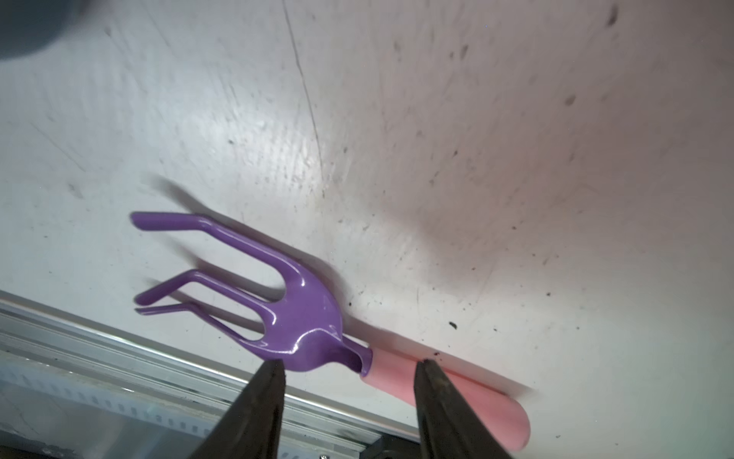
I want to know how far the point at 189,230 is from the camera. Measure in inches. 4.5 inches
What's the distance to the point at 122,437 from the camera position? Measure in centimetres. 27.2 centimetres
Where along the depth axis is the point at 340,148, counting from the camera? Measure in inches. 3.5 inches
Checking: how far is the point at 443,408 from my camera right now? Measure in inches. 2.8 inches
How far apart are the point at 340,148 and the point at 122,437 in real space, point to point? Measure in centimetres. 38.1 centimetres
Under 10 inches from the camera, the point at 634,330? Yes
